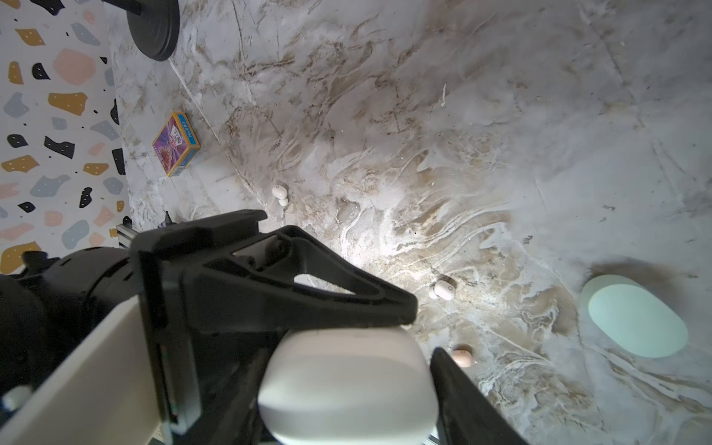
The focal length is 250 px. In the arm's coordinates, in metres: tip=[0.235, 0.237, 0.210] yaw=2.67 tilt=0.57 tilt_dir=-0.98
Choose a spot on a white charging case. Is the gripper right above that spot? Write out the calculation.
White charging case: at (347, 385)
Where the gripper would land: (348, 362)
Error right in the picture ≈ 0.008 m
Error up in the picture ≈ 0.008 m, ignoring height (the point only appears below the landing spot because of the viewpoint)
Picture right, in the arm's axes = (cos(yaw), sin(yaw)) = (cos(2.67), sin(2.67)) = (-0.891, 0.454)
Picture up, in the arm's axes = (-sin(yaw), cos(yaw)) = (-0.454, -0.891)
Move = error right · picture right + error up · picture up = 0.008 · (-0.891, 0.454) + 0.008 · (-0.454, -0.891) = (-0.011, -0.003) m
Goal = tip + move = (0.235, 0.237) + (-0.011, -0.003) = (0.224, 0.234) m
Distance to move = √((-0.011)² + (-0.003)²) = 0.011 m
Lined up (within 0.02 m)? 0.011 < 0.02, so yes
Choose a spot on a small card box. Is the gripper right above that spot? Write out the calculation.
Small card box: at (176, 145)
Where the gripper would land: (348, 362)
Error right in the picture ≈ -0.405 m
Error up in the picture ≈ 0.101 m
Picture right, in the arm's axes = (cos(yaw), sin(yaw)) = (cos(2.67), sin(2.67)) = (-0.891, 0.454)
Picture up, in the arm's axes = (-sin(yaw), cos(yaw)) = (-0.454, -0.891)
Move = error right · picture right + error up · picture up = -0.405 · (-0.891, 0.454) + 0.101 · (-0.454, -0.891) = (0.315, -0.274) m
Goal = tip + move = (0.235, 0.237) + (0.315, -0.274) = (0.550, -0.037) m
Distance to move = √(0.315² + (-0.274)²) = 0.417 m
Lined up (within 0.02 m)? 0.417 ≥ 0.02, so no
